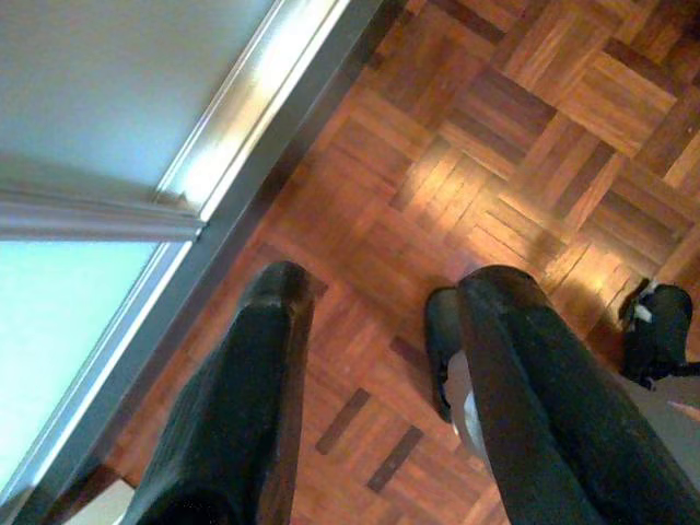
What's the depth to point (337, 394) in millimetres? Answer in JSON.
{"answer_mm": 668}

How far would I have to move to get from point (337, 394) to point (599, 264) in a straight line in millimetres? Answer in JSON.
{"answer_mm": 427}

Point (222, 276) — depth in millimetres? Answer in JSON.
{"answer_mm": 662}

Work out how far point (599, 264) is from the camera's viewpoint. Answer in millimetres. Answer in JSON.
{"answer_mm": 634}

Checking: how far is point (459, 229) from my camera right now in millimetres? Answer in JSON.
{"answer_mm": 647}

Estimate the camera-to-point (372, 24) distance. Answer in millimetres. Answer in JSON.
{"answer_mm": 579}

